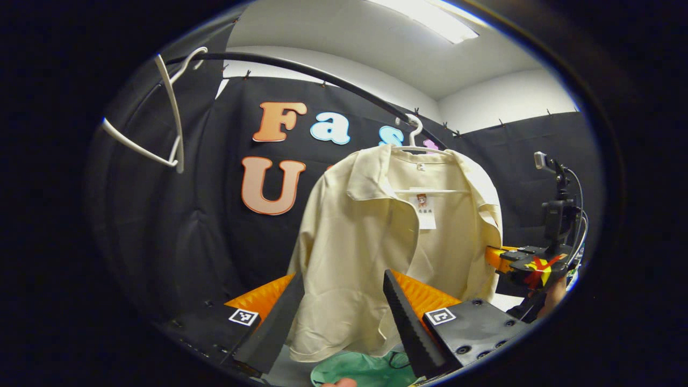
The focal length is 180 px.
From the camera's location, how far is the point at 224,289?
2.119 feet

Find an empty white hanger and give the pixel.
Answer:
(177, 128)

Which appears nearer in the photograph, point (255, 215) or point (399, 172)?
point (399, 172)

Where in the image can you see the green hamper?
(360, 371)

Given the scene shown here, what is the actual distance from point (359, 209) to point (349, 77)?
1.822 metres

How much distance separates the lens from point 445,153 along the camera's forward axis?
301mm

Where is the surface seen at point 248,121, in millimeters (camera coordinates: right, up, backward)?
(-524, 456, -763)

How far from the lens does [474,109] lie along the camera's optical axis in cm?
151.2

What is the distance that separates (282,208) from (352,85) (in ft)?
2.345

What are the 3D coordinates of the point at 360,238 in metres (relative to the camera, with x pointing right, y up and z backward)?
(0.028, -0.084, -0.281)

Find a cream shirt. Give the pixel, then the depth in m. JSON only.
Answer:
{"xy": [371, 236], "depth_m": 0.276}

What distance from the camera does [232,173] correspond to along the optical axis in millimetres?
733

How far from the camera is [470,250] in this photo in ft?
0.795

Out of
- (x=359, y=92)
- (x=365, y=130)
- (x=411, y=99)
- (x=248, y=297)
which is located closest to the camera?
(x=248, y=297)

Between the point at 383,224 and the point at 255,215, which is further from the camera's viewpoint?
the point at 255,215

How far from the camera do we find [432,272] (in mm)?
272

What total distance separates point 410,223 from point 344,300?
19.3 centimetres

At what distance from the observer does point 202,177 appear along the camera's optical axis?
25.53 inches

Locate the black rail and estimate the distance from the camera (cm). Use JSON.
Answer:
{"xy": [323, 75], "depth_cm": 21.0}

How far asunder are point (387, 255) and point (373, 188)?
126 millimetres

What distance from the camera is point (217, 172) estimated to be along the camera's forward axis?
0.706 meters
